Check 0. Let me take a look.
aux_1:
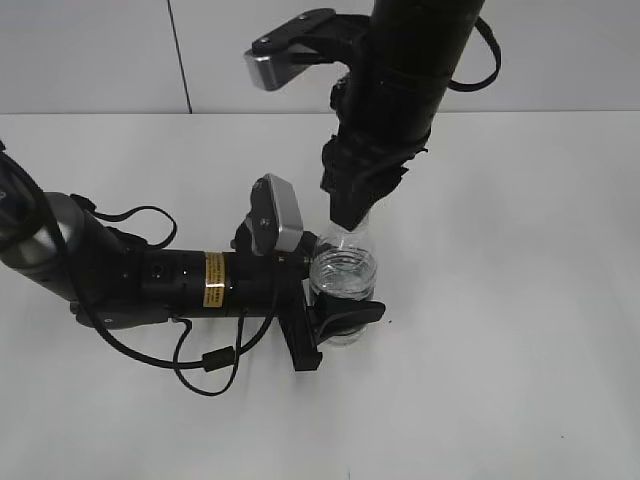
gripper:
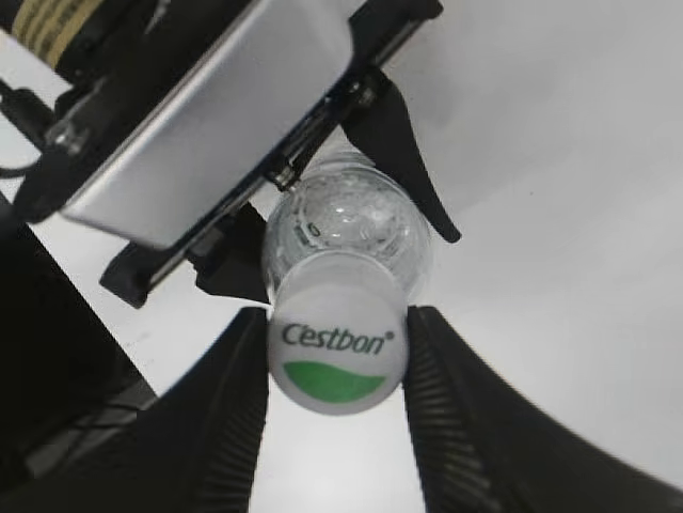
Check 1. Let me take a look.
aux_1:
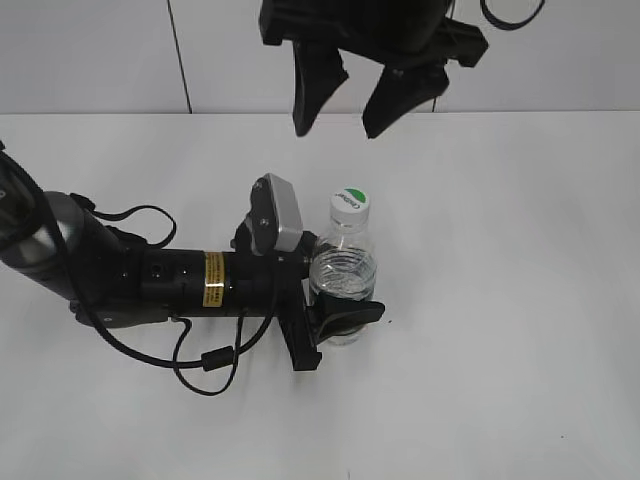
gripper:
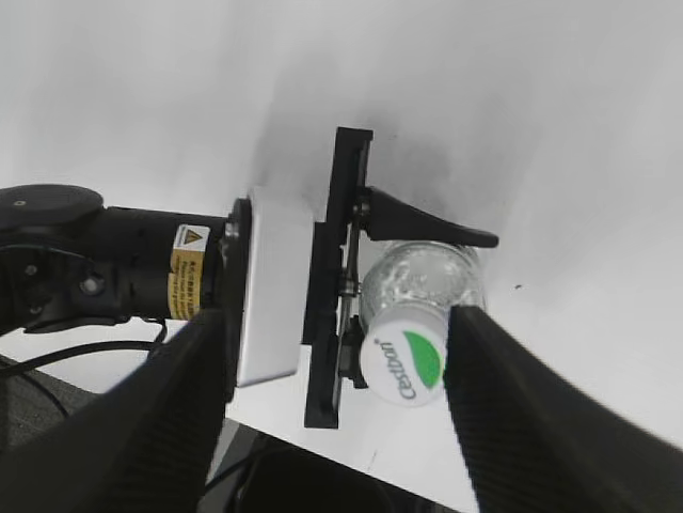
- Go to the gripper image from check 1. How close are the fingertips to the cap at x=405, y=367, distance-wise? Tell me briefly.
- 6.1 cm from the fingertips.
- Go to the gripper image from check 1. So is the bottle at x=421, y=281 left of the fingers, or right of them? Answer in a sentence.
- It's right for the bottle at x=421, y=281.
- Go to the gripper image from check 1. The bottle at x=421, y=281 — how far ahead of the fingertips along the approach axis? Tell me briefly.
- Close to 10.5 cm.
